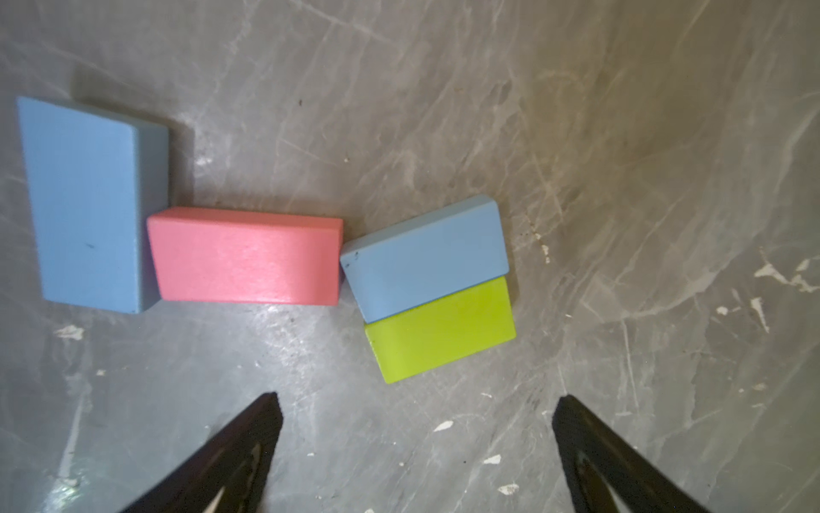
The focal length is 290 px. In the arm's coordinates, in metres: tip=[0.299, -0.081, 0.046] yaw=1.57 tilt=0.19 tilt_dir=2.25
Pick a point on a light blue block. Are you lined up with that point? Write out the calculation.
Light blue block: at (426, 257)
Going straight down, the gripper lands at: (402, 352)
Gap right in the picture ≈ 0.010 m
Gap up in the picture ≈ 0.040 m
Picture right, in the arm's axes = (cos(yaw), sin(yaw)) = (cos(1.57), sin(1.57)) = (0.001, 1.000)
Picture up, in the arm's axes = (-sin(yaw), cos(yaw)) = (-1.000, 0.001)
Move = gap right * picture right + gap up * picture up = 0.010 * (0.001, 1.000) + 0.040 * (-1.000, 0.001) = (-0.040, 0.010) m
Goal = tip + move = (0.299, -0.081) + (-0.040, 0.010) = (0.259, -0.071) m
Length of the move = sqrt((-0.040)^2 + 0.010^2) = 0.041 m
Lined up (within 0.02 m)? 0.041 >= 0.02, so no
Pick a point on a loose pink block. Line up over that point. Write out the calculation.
Loose pink block: at (244, 257)
Going straight down, the gripper lands at: (402, 352)
Gap right in the picture ≈ -0.054 m
Gap up in the picture ≈ 0.044 m
Picture right, in the arm's axes = (cos(yaw), sin(yaw)) = (cos(1.57), sin(1.57)) = (0.001, 1.000)
Picture up, in the arm's axes = (-sin(yaw), cos(yaw)) = (-1.000, 0.001)
Move = gap right * picture right + gap up * picture up = -0.054 * (0.001, 1.000) + 0.044 * (-1.000, 0.001) = (-0.044, -0.054) m
Goal = tip + move = (0.299, -0.081) + (-0.044, -0.054) = (0.255, -0.135) m
Length of the move = sqrt((-0.044)^2 + (-0.054)^2) = 0.070 m
Lined up already (within 0.02 m)? 0.070 >= 0.02, so no
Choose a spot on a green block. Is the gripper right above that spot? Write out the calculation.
Green block: at (444, 337)
Going straight down, the gripper lands at: (402, 352)
Gap right in the picture ≈ 0.018 m
Gap up in the picture ≈ 0.005 m
Picture right, in the arm's axes = (cos(yaw), sin(yaw)) = (cos(1.57), sin(1.57)) = (0.001, 1.000)
Picture up, in the arm's axes = (-sin(yaw), cos(yaw)) = (-1.000, 0.001)
Move = gap right * picture right + gap up * picture up = 0.018 * (0.001, 1.000) + 0.005 * (-1.000, 0.001) = (-0.005, 0.018) m
Goal = tip + move = (0.299, -0.081) + (-0.005, 0.018) = (0.294, -0.063) m
Length of the move = sqrt((-0.005)^2 + 0.018^2) = 0.019 m
Lined up (within 0.02 m)? 0.019 < 0.02, so yes
